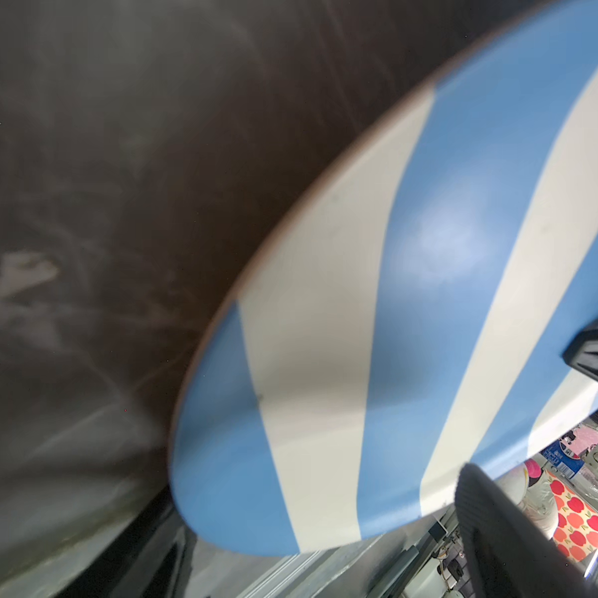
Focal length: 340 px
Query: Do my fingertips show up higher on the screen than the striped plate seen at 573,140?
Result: No.
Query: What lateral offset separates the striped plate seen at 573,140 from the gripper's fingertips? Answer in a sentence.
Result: The horizontal offset in the image from the tool tip to the striped plate seen at 573,140 is 41 millimeters right.
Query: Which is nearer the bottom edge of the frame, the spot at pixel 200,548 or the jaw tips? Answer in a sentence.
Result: The spot at pixel 200,548 is closer to the bottom edge than the jaw tips.
